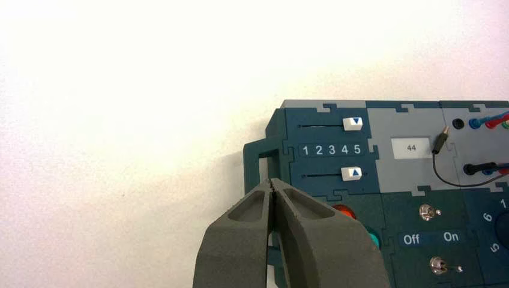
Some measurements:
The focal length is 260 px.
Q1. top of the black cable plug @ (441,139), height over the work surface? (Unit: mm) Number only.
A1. 93

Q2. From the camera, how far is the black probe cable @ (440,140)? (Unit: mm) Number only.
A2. 297

